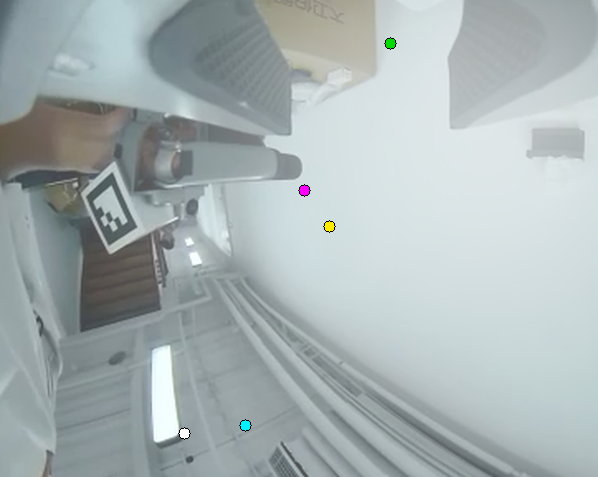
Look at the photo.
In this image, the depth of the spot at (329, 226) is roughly 1.80 m.
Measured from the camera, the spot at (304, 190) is 2.03 m away.
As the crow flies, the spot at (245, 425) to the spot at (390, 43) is 2.80 m.
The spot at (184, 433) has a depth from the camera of 1.77 m.
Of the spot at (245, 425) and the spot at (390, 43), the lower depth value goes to the spot at (390, 43).
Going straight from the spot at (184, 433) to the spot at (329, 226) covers 2.07 m.
